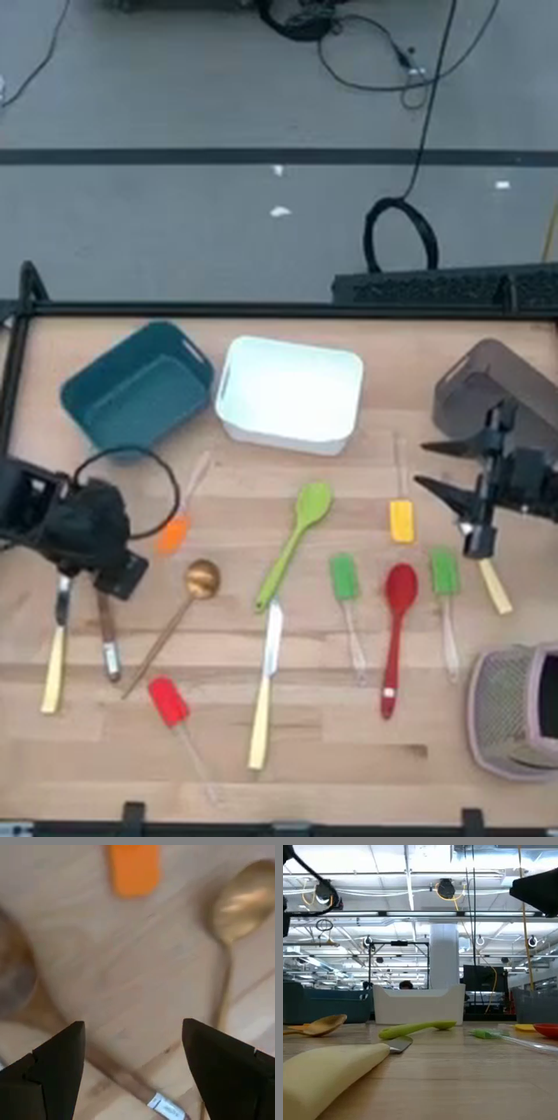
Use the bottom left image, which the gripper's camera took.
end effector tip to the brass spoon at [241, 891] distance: 12 cm
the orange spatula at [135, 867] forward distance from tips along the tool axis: 5 cm
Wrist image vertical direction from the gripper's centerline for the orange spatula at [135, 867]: Up
